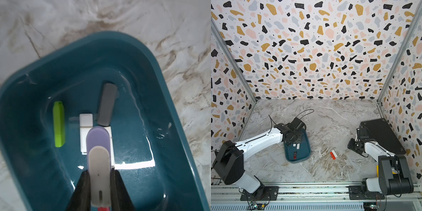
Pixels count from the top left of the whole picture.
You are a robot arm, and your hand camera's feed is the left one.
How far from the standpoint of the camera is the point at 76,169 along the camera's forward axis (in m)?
0.173

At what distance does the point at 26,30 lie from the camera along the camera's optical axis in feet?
0.542

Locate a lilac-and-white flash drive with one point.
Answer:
(98,146)

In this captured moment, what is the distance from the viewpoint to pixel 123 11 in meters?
0.164

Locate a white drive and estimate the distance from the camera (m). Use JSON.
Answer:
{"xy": [86, 119], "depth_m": 0.164}

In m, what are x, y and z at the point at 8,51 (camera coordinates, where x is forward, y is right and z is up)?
(0.167, -0.140, 0.073)

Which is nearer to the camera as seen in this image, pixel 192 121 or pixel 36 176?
pixel 36 176

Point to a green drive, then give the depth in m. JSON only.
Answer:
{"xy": [59, 126], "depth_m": 0.156}

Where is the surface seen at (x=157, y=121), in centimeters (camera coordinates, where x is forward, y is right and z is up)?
(13.9, 6.0, -1.8)

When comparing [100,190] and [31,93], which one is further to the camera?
[31,93]

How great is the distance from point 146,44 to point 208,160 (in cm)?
18.0

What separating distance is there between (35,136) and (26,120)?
24 mm

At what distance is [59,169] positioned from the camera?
170mm

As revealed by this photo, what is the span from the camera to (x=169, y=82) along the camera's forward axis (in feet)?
0.552

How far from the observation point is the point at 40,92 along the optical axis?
0.493 feet

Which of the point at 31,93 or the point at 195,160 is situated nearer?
the point at 31,93

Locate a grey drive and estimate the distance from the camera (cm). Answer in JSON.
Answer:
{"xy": [107, 104], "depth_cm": 16.3}

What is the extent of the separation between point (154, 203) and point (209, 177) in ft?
0.288

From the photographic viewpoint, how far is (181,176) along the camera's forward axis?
0.435 ft

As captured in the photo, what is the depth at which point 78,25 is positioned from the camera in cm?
16.5

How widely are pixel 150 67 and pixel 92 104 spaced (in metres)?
0.088
